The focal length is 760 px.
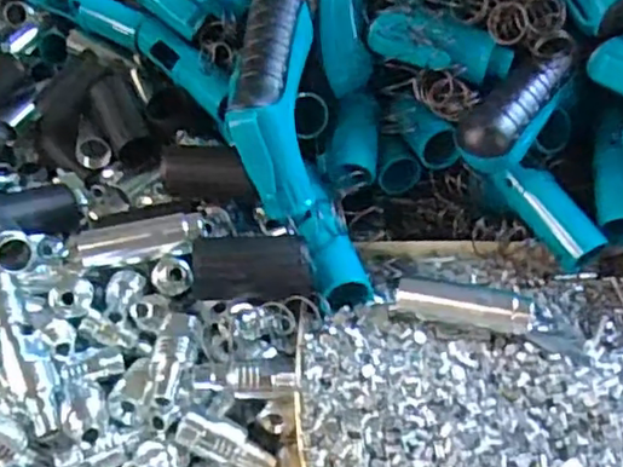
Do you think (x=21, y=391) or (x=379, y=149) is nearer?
(x=21, y=391)

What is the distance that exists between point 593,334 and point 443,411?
11.9 cm

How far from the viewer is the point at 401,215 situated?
52.1 centimetres

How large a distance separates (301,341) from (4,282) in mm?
168

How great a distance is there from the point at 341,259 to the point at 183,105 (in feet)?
0.62

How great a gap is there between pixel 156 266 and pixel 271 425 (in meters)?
0.12

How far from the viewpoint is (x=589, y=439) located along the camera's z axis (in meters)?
0.35

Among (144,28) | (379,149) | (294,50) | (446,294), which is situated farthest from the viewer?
(144,28)

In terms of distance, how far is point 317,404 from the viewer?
1.221 ft

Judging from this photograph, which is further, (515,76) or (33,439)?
(515,76)

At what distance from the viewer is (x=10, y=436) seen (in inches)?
14.24

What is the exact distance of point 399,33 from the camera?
0.45m

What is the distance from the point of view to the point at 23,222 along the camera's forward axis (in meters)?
0.48

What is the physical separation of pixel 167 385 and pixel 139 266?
0.301 feet

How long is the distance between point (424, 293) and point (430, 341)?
0.03 m

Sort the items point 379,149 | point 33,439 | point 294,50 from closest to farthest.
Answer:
point 33,439
point 294,50
point 379,149

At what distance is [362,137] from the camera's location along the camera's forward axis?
478 millimetres

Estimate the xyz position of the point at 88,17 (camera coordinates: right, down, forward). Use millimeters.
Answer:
(-183, -177, 618)

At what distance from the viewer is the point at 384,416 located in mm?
354

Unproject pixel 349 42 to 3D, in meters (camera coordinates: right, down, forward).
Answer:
(0.024, -0.120, 0.477)

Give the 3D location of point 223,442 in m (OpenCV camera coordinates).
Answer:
(-0.043, 0.102, 0.370)

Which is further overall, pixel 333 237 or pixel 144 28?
pixel 144 28

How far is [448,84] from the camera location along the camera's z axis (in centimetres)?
44.9
